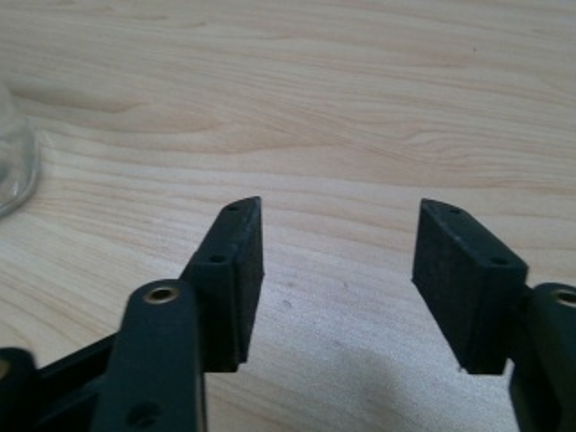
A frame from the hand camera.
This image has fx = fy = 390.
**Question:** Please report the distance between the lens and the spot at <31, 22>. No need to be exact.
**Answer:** 29 cm

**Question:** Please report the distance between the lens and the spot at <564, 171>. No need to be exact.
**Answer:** 17 cm

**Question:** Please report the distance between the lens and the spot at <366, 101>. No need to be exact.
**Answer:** 21 cm

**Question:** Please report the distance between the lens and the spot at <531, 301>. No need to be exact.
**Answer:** 6 cm

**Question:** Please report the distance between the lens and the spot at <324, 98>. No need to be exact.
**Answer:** 21 cm

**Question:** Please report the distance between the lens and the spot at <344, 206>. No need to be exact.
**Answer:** 17 cm

